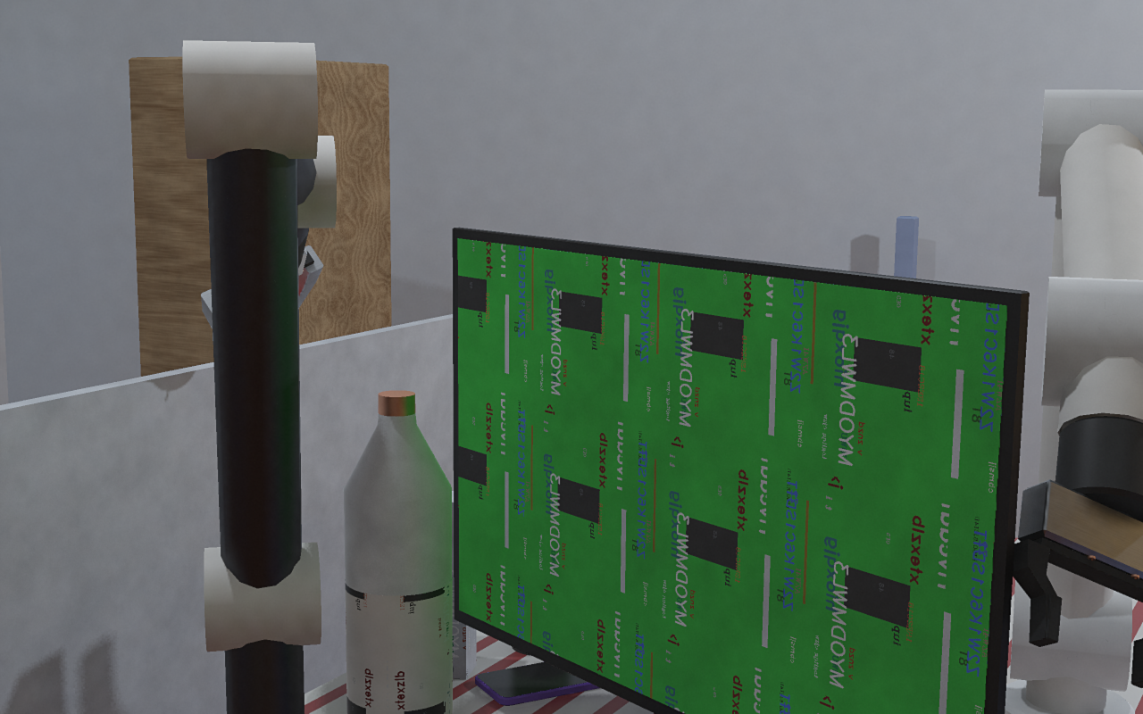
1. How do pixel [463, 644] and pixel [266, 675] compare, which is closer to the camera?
pixel [266, 675]
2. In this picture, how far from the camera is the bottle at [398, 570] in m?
1.2
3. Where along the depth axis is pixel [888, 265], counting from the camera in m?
3.6
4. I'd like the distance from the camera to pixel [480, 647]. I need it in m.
1.5
